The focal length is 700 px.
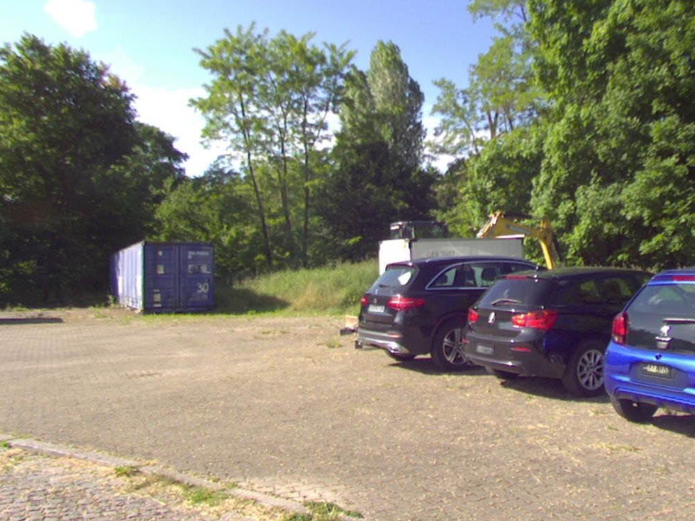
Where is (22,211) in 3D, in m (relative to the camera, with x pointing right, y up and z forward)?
(-16.23, 2.35, 36.58)

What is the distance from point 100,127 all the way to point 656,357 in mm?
37982

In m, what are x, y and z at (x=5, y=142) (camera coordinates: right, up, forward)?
(-16.51, 5.54, 35.41)

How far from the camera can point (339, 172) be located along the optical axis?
45.6 meters

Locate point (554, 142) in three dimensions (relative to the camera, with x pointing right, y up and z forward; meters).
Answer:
(7.46, 4.14, 24.59)

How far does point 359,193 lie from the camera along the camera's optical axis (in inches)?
1636

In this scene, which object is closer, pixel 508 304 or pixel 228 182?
pixel 508 304

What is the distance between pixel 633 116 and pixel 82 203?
29645mm

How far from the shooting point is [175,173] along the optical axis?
68.1 m

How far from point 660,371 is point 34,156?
36.9 meters

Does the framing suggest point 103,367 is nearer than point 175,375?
No

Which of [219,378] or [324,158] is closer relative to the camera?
[219,378]

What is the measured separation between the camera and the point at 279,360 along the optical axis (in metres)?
12.7

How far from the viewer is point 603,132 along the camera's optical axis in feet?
75.3

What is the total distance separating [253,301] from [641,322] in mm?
22142

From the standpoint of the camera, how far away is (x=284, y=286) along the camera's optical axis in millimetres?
28502

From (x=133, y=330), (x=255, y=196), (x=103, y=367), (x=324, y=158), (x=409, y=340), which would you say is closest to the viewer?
(x=409, y=340)

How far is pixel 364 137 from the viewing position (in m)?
44.1

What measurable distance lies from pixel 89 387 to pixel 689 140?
17.2 meters

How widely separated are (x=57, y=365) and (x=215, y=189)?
93.2 ft

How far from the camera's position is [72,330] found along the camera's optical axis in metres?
21.1

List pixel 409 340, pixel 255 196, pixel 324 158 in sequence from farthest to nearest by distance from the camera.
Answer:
1. pixel 255 196
2. pixel 324 158
3. pixel 409 340

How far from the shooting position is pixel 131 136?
39.7 meters
